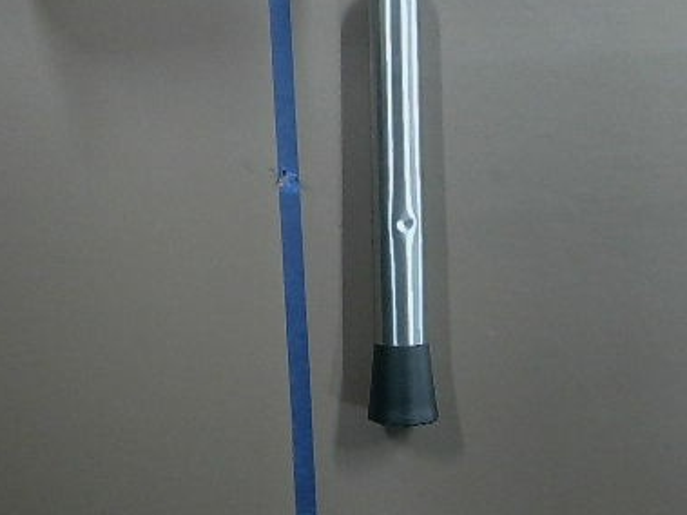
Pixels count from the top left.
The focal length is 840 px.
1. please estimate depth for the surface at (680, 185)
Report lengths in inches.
Its depth is about 16.3 inches.
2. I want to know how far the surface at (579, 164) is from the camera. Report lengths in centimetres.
Roughly 40.9 centimetres from the viewpoint.
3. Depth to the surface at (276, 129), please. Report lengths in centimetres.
The camera is 39.4 centimetres from the surface at (276, 129).
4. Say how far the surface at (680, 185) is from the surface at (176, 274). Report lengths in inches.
It's about 9.7 inches.
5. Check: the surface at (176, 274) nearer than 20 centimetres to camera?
Nope
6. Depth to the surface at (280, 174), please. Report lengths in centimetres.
The camera is 39.5 centimetres from the surface at (280, 174).
